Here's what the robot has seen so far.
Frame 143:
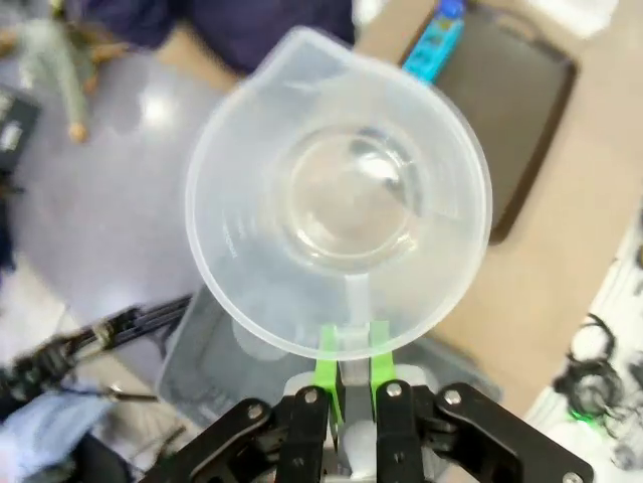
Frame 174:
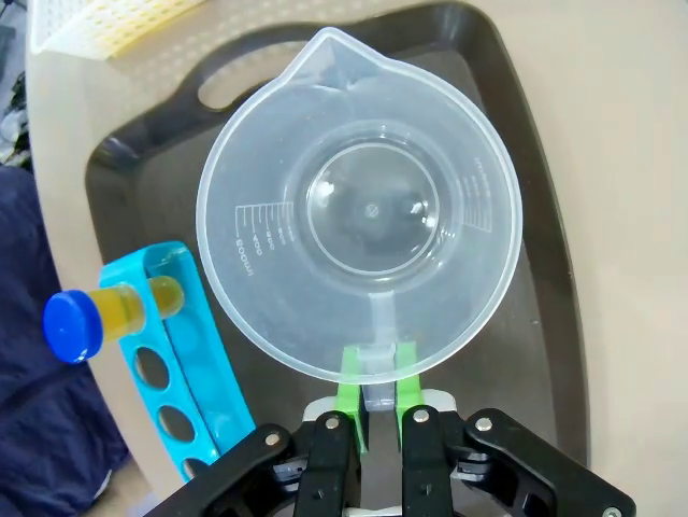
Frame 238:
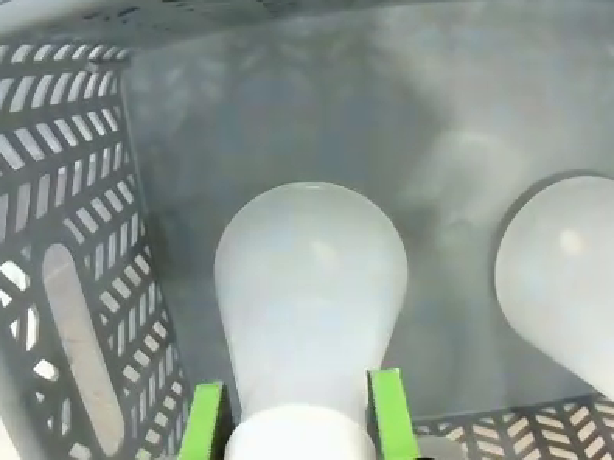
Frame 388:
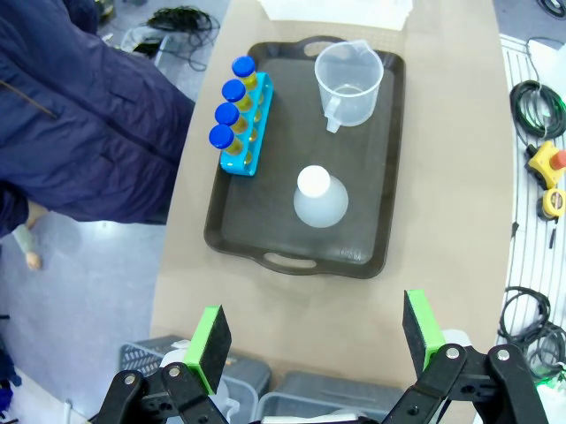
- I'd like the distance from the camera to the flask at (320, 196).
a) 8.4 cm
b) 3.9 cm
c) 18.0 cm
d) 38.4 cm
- d)
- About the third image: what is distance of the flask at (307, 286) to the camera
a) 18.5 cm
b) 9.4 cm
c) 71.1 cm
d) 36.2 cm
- a)
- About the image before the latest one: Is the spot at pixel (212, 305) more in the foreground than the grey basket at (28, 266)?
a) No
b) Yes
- a)
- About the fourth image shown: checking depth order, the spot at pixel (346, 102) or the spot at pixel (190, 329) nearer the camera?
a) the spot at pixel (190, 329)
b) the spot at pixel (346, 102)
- b)
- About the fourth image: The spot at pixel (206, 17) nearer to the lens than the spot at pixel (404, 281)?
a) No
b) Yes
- a)
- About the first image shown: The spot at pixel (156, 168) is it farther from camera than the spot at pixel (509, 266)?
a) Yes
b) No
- a)
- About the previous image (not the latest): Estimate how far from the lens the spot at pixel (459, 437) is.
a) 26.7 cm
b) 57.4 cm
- a)
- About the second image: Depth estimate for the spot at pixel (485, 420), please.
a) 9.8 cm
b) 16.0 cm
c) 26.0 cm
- a)
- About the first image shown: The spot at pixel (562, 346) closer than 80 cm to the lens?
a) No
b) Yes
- b)
